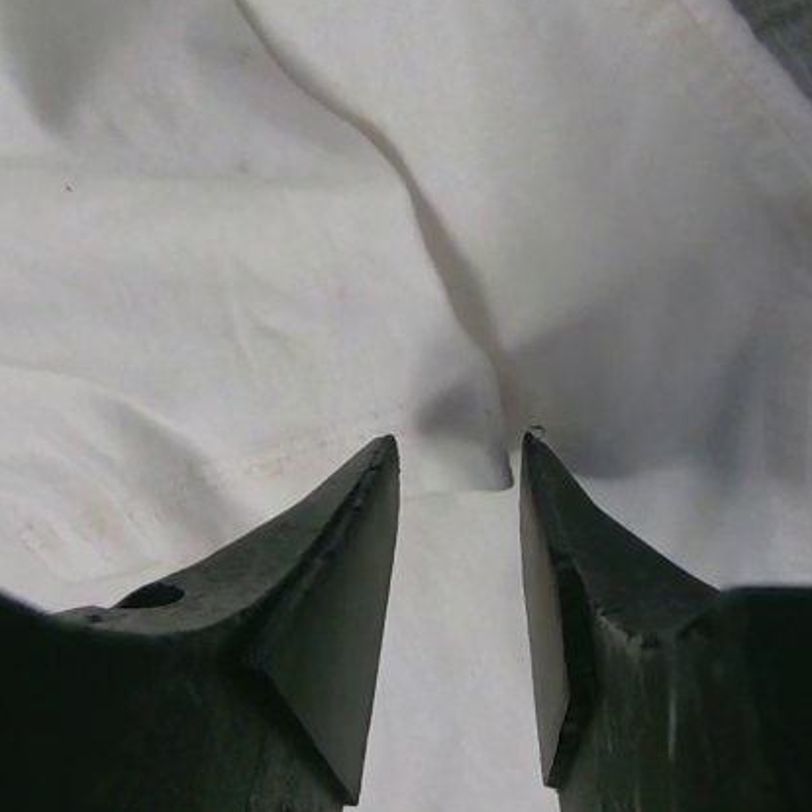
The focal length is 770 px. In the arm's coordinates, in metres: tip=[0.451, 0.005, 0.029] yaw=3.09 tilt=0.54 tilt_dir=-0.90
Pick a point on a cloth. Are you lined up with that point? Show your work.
Cloth: at (450, 173)
Spot straight below the gripper: (473, 435)
Gap right in the image ≈ -0.005 m
Gap up in the image ≈ 0.053 m
Image right, in the arm's axes = (cos(yaw), sin(yaw)) = (cos(3.09), sin(3.09)) = (-0.999, 0.052)
Image up, in the arm's axes = (-sin(yaw), cos(yaw)) = (-0.052, -0.999)
Move = gap right · image right + gap up · image up = -0.005 · (-0.999, 0.052) + 0.053 · (-0.052, -0.999) = (0.002, -0.053) m
Target = tip + move = (0.451, 0.005) + (0.002, -0.053) = (0.453, -0.048) m
Distance to move = √(0.002² + (-0.053)²) = 0.053 m
Lined up (within 0.02 m)? 0.053 ≥ 0.02, so no
